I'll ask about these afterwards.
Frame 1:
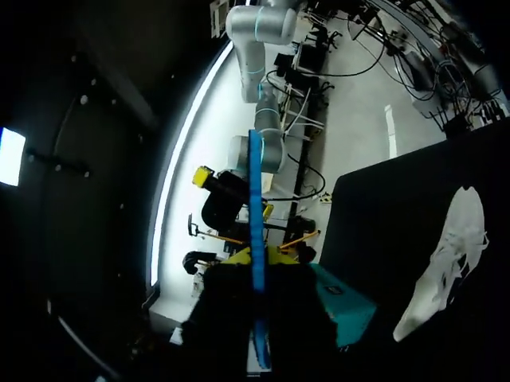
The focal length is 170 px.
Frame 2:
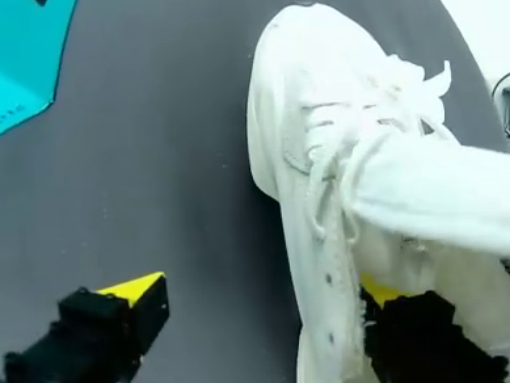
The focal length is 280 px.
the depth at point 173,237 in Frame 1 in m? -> 2.91 metres
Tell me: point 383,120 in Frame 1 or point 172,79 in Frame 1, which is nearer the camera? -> point 383,120 in Frame 1
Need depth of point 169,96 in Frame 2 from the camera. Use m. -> 0.20 metres
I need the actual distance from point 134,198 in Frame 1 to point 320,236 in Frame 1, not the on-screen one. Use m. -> 3.33 metres
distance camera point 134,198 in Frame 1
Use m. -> 2.60 metres
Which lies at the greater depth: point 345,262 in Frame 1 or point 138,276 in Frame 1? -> point 138,276 in Frame 1
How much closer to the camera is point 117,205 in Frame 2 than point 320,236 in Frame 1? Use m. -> 1.90 metres
